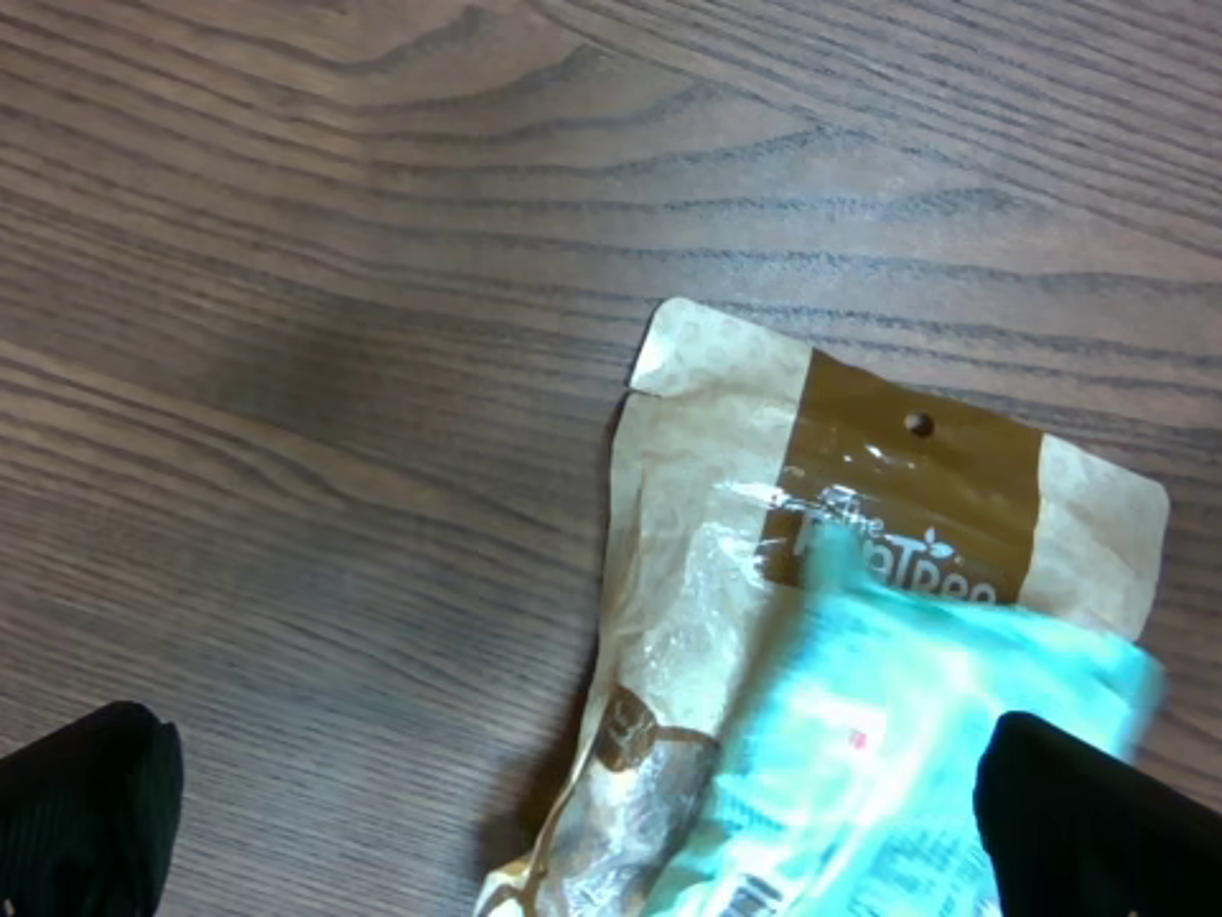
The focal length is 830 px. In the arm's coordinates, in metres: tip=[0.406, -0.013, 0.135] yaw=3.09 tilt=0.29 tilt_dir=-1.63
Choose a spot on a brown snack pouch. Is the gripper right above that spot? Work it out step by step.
Brown snack pouch: at (772, 444)
Spot straight below the gripper: (559, 495)
Gap right in the picture ≈ 0.055 m
Gap up in the picture ≈ 0.018 m
Picture right, in the arm's axes = (cos(yaw), sin(yaw)) = (cos(3.09), sin(3.09)) = (-0.999, 0.052)
Picture up, in the arm's axes = (-sin(yaw), cos(yaw)) = (-0.052, -0.999)
Move = gap right * picture right + gap up * picture up = 0.055 * (-0.999, 0.052) + 0.018 * (-0.052, -0.999) = (-0.056, -0.015) m
Goal = tip + move = (0.406, -0.013) + (-0.056, -0.015) = (0.350, -0.028) m
Distance to move = sqrt((-0.056)^2 + (-0.015)^2) = 0.058 m
Lined up (within 0.02 m)? 0.058 >= 0.02, so no
